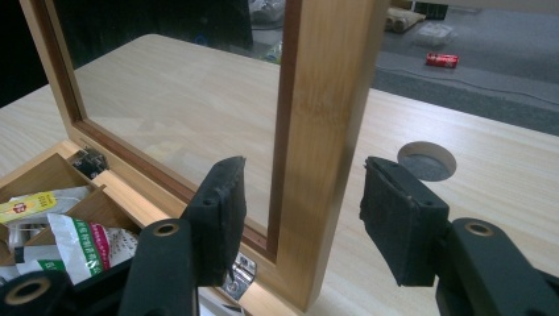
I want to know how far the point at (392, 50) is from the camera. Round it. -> approximately 158 cm
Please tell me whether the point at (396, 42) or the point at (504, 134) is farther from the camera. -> the point at (396, 42)
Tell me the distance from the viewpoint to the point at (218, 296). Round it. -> approximately 14 cm
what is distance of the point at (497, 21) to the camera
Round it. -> approximately 167 cm
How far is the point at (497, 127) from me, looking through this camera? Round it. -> approximately 28 cm
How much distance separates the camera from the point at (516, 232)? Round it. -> approximately 21 cm
